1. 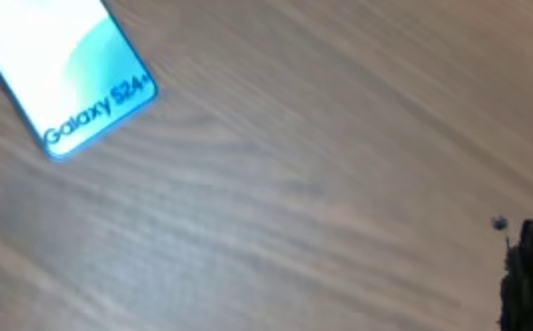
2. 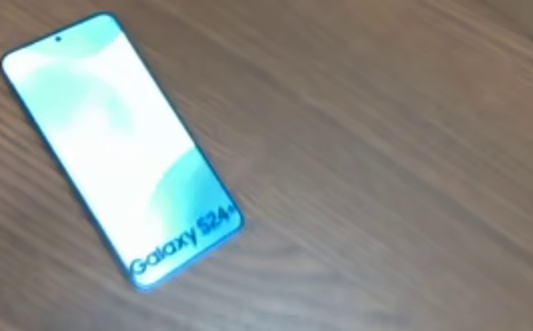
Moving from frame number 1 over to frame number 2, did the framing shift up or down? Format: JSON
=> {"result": "up"}
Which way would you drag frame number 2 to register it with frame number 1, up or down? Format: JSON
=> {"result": "up"}
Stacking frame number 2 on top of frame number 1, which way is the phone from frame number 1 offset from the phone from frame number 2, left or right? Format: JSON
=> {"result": "left"}
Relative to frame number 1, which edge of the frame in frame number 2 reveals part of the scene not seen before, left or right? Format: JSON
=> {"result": "left"}
